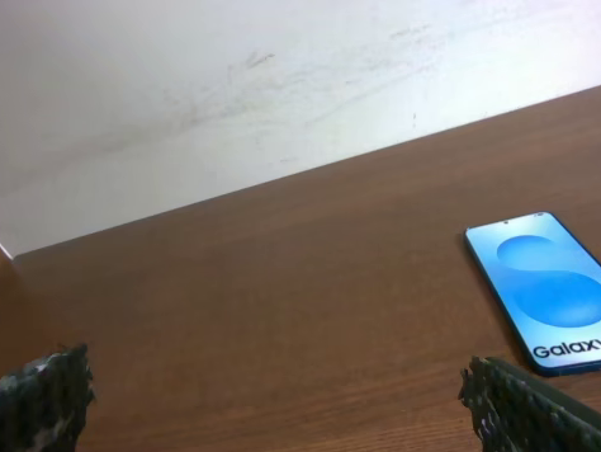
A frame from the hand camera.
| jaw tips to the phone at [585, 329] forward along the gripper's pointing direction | 13.3 cm |
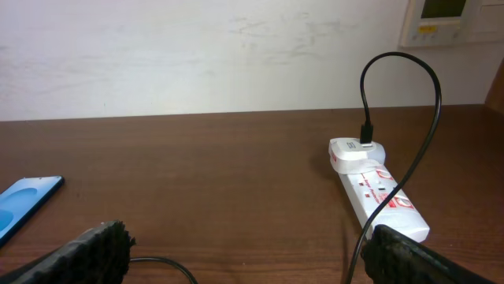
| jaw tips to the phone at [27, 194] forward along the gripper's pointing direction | 23.4 cm |
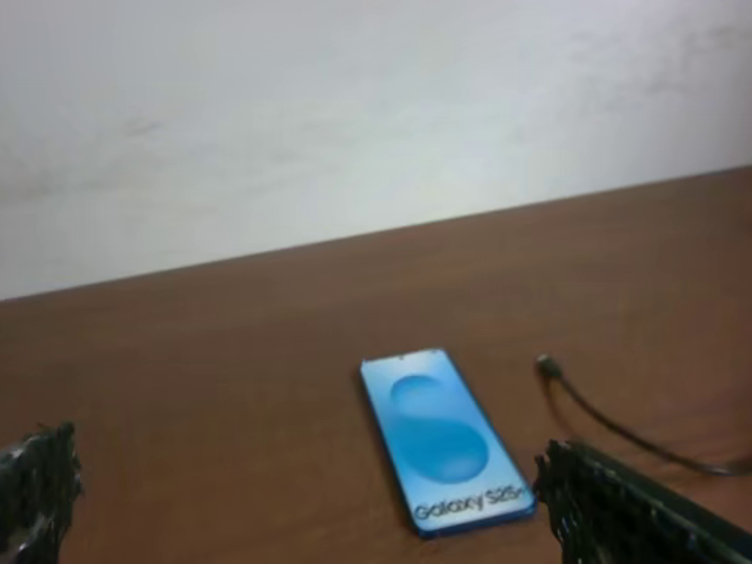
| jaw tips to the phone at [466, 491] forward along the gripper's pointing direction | 15.2 cm |
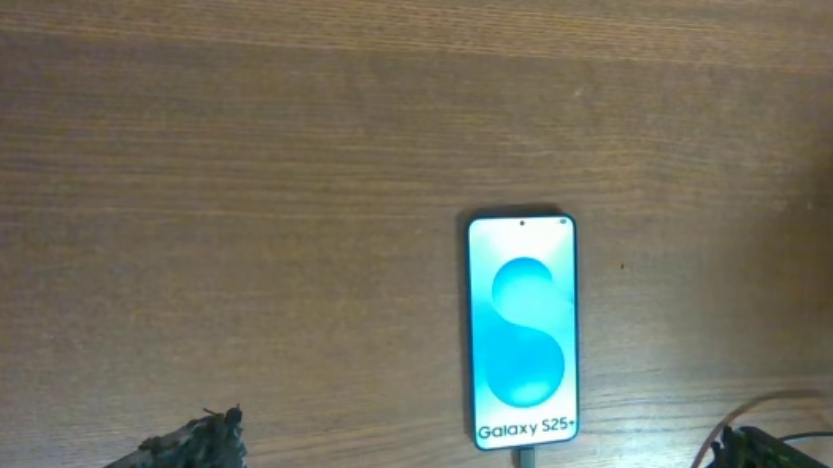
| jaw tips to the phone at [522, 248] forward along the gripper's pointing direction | 24.2 cm |
